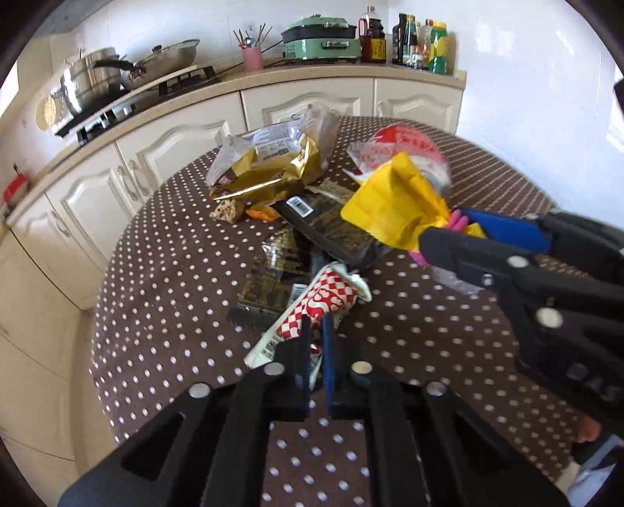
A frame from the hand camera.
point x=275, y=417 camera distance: 6 cm.
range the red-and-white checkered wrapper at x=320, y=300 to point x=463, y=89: 101 cm.
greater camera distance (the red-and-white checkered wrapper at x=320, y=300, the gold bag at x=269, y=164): The gold bag.
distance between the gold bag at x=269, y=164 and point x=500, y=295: 17 cm.
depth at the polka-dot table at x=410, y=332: 12 cm.
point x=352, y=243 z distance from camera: 15 cm.
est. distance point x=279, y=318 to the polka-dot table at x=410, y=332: 8 cm.
